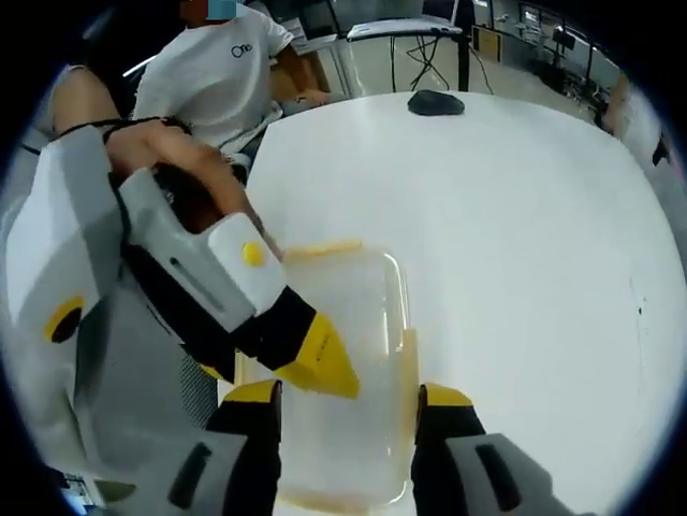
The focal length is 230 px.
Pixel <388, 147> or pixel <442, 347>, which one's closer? pixel <442, 347>
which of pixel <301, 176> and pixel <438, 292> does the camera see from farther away pixel <301, 176>
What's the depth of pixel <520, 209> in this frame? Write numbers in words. eight inches
